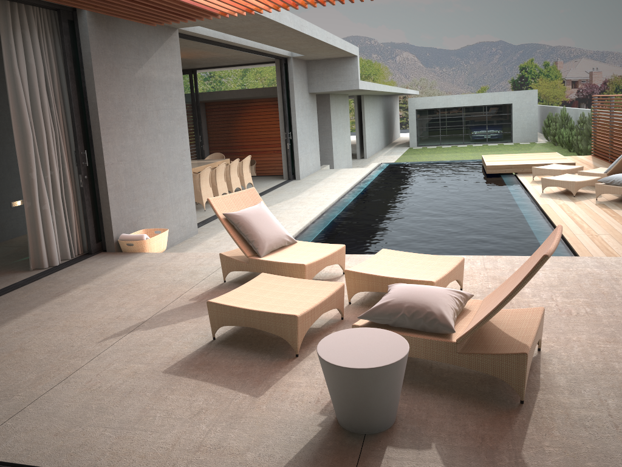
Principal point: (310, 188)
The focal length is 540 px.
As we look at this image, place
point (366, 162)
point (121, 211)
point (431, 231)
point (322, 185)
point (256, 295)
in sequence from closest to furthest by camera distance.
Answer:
1. point (256, 295)
2. point (121, 211)
3. point (431, 231)
4. point (322, 185)
5. point (366, 162)

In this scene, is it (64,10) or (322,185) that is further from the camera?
(322,185)

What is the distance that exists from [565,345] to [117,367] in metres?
2.95

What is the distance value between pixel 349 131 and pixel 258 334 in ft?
58.7

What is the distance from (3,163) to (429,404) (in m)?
7.16

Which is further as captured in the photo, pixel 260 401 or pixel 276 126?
pixel 276 126

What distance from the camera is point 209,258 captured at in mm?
6117

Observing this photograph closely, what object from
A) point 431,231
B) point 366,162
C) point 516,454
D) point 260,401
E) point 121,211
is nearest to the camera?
point 516,454

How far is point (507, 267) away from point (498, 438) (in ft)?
8.98

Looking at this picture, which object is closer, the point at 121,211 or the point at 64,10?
the point at 64,10

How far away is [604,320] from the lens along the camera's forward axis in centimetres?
381

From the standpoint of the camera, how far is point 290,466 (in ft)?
8.10

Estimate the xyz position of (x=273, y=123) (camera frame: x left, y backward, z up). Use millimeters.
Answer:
(1340, -19250, 2338)

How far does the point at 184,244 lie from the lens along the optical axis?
813 centimetres

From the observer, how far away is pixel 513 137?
29.2 metres

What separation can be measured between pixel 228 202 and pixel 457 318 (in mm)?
2726

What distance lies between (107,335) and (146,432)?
1486 mm

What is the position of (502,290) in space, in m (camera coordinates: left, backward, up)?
(-1.18, -3.30, -0.63)

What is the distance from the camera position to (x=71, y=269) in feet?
19.9

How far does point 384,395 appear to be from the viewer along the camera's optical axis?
2608mm

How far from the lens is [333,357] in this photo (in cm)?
266

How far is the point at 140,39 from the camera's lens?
24.1 ft

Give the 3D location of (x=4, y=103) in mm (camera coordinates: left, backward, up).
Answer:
(4435, -7769, 1234)
